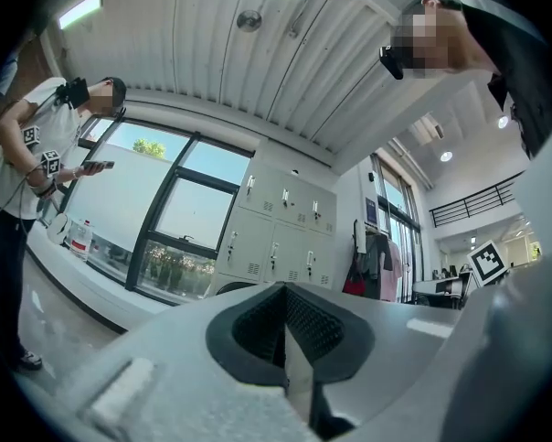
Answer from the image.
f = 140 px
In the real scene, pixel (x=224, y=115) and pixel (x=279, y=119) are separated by 0.76 m, point to point.
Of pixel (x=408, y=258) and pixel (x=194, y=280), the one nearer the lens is pixel (x=194, y=280).
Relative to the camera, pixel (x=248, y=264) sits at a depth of 0.85 m.
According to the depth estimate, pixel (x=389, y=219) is 2.83 m from the camera.
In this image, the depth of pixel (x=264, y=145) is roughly 1.72 m.
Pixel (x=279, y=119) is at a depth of 1.67 m.
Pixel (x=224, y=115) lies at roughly 1.52 m from the camera.
